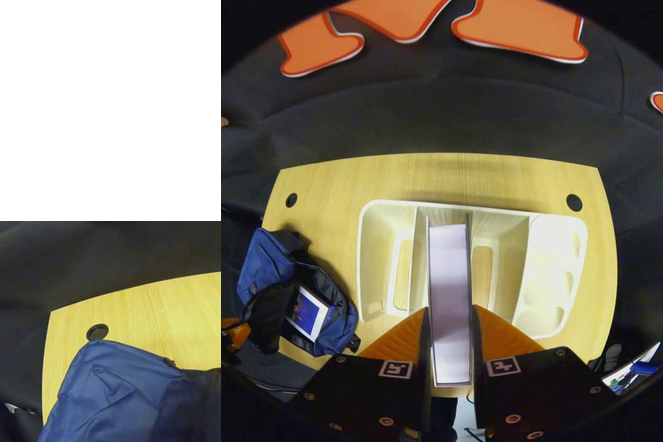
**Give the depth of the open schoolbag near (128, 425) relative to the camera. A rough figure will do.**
Around 29 centimeters

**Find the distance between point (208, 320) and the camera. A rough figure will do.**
Around 50 centimeters

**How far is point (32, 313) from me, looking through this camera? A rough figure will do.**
Around 64 centimeters

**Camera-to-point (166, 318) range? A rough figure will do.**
Around 54 centimeters

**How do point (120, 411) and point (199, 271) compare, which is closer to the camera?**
Point (120, 411)

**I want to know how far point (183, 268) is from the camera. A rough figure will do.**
Around 58 centimeters

